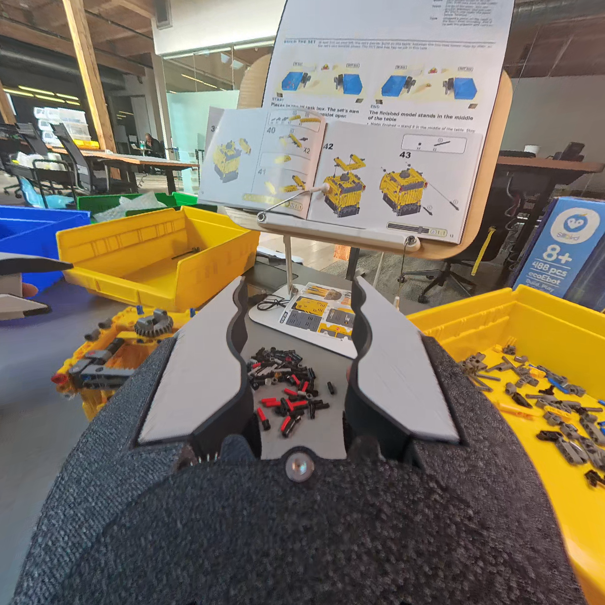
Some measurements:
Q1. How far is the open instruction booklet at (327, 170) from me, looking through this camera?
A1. In this image, the depth of the open instruction booklet at (327, 170) is roughly 32.7 cm.

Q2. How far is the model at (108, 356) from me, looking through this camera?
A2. In this image, the depth of the model at (108, 356) is roughly 19.3 cm.

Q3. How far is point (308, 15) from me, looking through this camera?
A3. In this image, the depth of point (308, 15) is roughly 34.3 cm.

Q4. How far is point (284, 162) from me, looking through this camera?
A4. In this image, the depth of point (284, 162) is roughly 32.5 cm.

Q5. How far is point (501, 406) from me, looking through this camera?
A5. In this image, the depth of point (501, 406) is roughly 29.0 cm.

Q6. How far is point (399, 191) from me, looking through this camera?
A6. In this image, the depth of point (399, 191) is roughly 31.2 cm.

